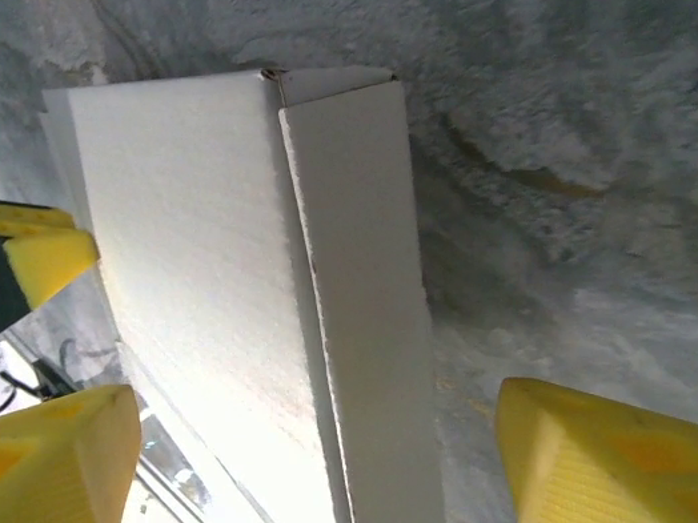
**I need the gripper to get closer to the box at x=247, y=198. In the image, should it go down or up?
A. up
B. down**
A.

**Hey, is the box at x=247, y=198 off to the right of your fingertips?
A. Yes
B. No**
B.

